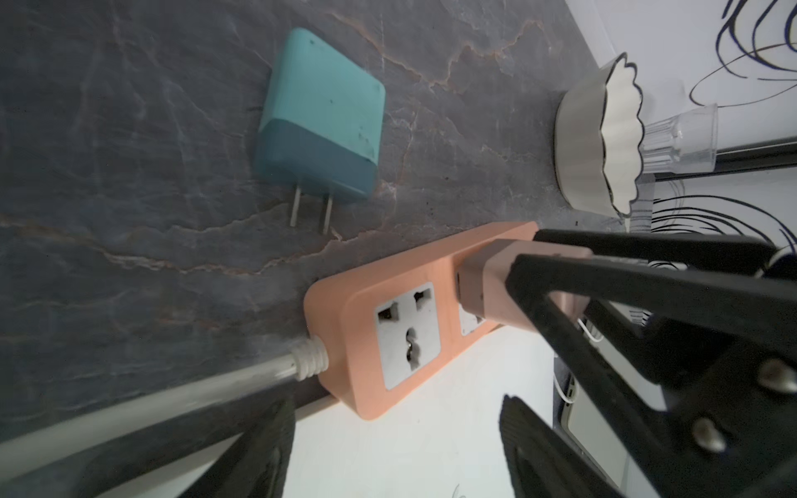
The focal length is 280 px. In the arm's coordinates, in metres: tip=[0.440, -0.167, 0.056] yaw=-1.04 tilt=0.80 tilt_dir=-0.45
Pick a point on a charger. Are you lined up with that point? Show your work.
Charger: pixel (487, 281)
Going straight down, the gripper lands at: (369, 390)
Offset right in the picture ≈ 0.050 m
Offset up in the picture ≈ 0.037 m
Picture right, in the arm's axes = (cos(yaw), sin(yaw)) = (cos(-1.04), sin(-1.04)) = (0.506, -0.862)
Picture up, in the arm's axes = (-sin(yaw), cos(yaw)) = (0.862, 0.506)
Move = offset right × picture right + offset up × picture up = 0.050 × (0.506, -0.862) + 0.037 × (0.862, 0.506) = (0.057, -0.024) m
Goal = tip + move = (0.440, -0.167) + (0.057, -0.024) = (0.497, -0.191) m
Distance to move = √(0.057² + (-0.024)²) = 0.062 m
Lined up (within 0.02 m)? 0.062 ≥ 0.02, so no
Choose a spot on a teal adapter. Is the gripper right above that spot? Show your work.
Teal adapter: pixel (319, 117)
Going straight down, the gripper lands at: (369, 390)
Offset right in the picture ≈ -0.016 m
Offset up in the picture ≈ 0.094 m
Picture right, in the arm's axes = (cos(yaw), sin(yaw)) = (cos(-1.04), sin(-1.04)) = (0.506, -0.862)
Picture up, in the arm's axes = (-sin(yaw), cos(yaw)) = (0.862, 0.506)
Move = offset right × picture right + offset up × picture up = -0.016 × (0.506, -0.862) + 0.094 × (0.862, 0.506) = (0.073, 0.061) m
Goal = tip + move = (0.440, -0.167) + (0.073, 0.061) = (0.513, -0.106) m
Distance to move = √(0.073² + 0.061²) = 0.095 m
Lined up (within 0.02 m)? 0.095 ≥ 0.02, so no
